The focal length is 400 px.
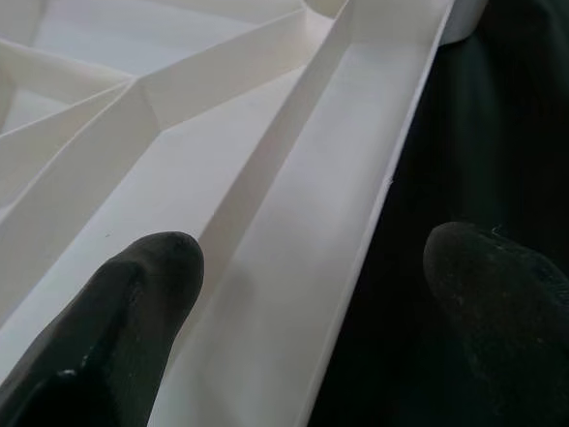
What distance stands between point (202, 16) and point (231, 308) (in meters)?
0.187

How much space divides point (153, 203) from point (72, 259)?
3.7 centimetres

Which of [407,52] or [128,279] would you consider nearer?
[128,279]

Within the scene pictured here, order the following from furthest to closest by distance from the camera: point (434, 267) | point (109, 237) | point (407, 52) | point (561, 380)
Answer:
1. point (407, 52)
2. point (109, 237)
3. point (434, 267)
4. point (561, 380)

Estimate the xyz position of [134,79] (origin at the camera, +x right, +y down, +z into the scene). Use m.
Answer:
(-0.064, -0.057, 0.165)

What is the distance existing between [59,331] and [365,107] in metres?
0.178

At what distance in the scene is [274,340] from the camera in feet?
0.423

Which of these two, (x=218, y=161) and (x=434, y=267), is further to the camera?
(x=218, y=161)

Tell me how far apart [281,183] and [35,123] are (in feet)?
0.335

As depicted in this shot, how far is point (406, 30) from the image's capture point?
221 mm

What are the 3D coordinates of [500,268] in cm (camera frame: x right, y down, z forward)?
(4.1, 1.0, 7.5)

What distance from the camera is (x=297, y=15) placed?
20.5 cm

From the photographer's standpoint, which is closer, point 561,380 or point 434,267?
point 561,380

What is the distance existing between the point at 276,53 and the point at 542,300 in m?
0.178

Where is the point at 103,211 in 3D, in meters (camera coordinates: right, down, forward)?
(-0.074, -0.001, 0.160)

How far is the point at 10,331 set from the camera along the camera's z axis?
12.8cm

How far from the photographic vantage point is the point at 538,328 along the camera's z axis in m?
0.064

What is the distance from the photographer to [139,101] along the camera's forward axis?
0.560ft

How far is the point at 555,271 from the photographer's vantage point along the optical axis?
71 mm

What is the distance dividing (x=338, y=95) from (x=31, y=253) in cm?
15.5

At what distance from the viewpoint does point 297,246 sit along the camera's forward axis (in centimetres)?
15.2

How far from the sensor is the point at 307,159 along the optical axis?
181 mm

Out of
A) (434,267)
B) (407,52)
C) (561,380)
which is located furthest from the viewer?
(407,52)
